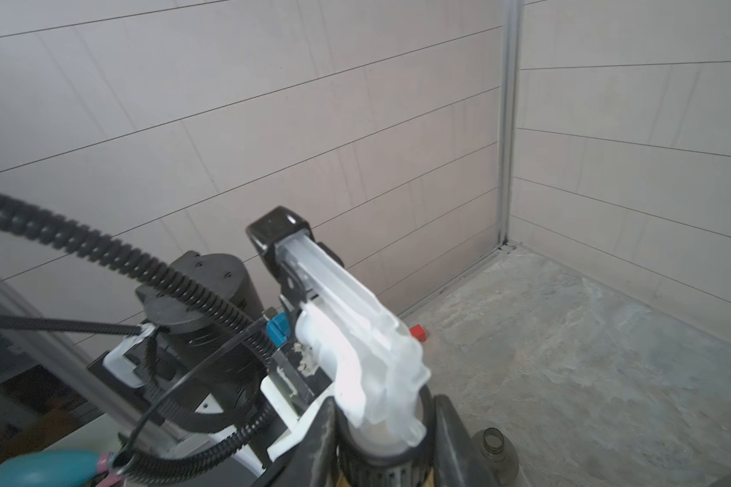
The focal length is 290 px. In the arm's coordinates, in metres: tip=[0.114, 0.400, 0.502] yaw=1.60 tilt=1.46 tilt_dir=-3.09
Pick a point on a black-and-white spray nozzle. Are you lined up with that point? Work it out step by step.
Black-and-white spray nozzle: at (355, 336)
Spot straight below the gripper: (386, 410)
Error right in the image ≈ -0.002 m
Error up in the image ≈ 0.003 m
Image right, in the arm's axes = (cos(yaw), sin(yaw)) = (cos(1.60), sin(1.60)) = (-0.029, 1.000)
Image up, in the arm's axes = (-sin(yaw), cos(yaw)) = (-1.000, -0.029)
Move = error right × image right + error up × image up = -0.002 × (-0.029, 1.000) + 0.003 × (-1.000, -0.029) = (-0.003, -0.002) m
New position = tip + move = (0.114, 0.400) + (-0.003, -0.002) = (0.111, 0.398) m
Distance to move = √((-0.003)² + (-0.002)²) = 0.004 m
Lined up (within 0.02 m)? 0.004 < 0.02, so yes
